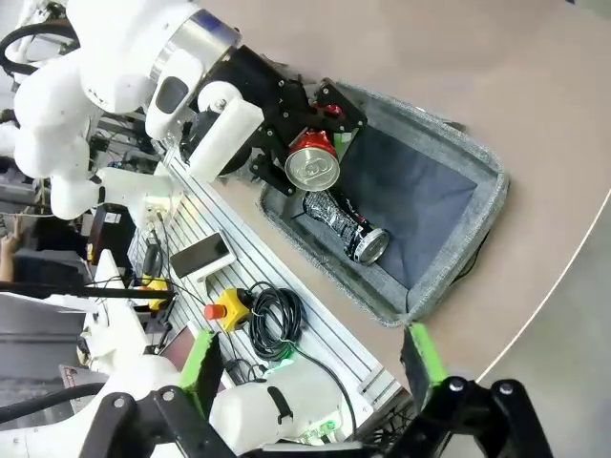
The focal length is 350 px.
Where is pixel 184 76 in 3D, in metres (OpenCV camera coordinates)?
(-0.106, -0.141, 0.269)

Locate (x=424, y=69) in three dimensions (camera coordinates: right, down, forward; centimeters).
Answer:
(17.5, -24.8, 44.9)

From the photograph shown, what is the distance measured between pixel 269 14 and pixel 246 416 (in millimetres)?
812

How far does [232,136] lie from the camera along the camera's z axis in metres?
0.246

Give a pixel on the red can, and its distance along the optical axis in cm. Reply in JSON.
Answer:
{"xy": [313, 164], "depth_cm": 33.0}

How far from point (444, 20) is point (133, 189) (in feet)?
3.219

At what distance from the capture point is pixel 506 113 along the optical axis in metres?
0.374

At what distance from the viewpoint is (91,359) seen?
3.605ft

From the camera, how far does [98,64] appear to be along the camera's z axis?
279 millimetres

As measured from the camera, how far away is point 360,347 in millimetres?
630

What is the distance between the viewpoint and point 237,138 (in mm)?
248

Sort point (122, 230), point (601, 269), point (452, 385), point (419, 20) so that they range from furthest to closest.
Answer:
point (122, 230)
point (601, 269)
point (419, 20)
point (452, 385)

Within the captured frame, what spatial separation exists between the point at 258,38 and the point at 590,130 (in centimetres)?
67.9

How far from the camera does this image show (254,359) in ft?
2.578

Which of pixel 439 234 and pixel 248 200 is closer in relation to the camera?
pixel 439 234

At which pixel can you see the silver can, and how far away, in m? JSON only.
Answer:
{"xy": [345, 226], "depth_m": 0.454}

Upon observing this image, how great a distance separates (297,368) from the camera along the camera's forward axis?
2.085 feet

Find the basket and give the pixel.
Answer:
(481, 204)

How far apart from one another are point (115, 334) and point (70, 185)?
0.557 metres

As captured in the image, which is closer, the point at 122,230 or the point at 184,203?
the point at 184,203
